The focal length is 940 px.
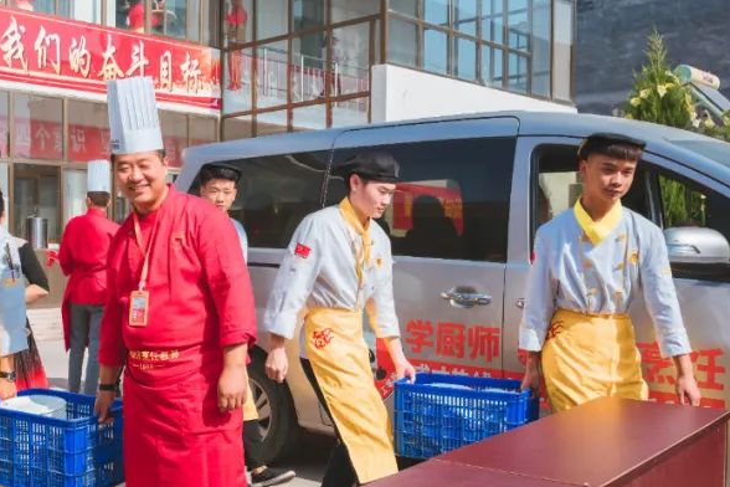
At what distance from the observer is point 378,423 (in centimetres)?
390

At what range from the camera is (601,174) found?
385cm

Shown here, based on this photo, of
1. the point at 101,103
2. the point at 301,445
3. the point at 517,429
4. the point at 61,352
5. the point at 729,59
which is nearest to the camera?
the point at 517,429

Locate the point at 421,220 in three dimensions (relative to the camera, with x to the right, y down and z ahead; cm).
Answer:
(30, -12, 513)

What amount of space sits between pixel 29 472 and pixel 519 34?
1673cm

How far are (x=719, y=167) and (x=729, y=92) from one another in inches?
1165

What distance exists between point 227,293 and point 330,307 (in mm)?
988

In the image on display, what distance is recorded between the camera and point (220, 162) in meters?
6.12

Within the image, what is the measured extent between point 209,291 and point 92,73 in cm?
1286

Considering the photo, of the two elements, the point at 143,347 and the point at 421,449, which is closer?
the point at 143,347

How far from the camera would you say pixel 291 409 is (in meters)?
5.58

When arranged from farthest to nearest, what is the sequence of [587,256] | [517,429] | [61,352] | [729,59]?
1. [729,59]
2. [61,352]
3. [587,256]
4. [517,429]

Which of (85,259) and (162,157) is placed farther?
(85,259)

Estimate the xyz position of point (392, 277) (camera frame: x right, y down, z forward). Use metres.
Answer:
(0.14, 0.18, 4.88)

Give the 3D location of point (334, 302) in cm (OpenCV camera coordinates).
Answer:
(-13, 25, 399)

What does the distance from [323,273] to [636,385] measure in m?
1.34

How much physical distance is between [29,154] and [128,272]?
12.3 metres

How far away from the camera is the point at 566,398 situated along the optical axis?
3857 mm

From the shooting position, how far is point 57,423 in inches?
134

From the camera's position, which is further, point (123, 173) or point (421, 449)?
point (421, 449)

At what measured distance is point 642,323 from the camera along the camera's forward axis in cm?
417

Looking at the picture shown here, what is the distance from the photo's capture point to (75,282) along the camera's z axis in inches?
262

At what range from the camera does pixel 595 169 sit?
3.88m
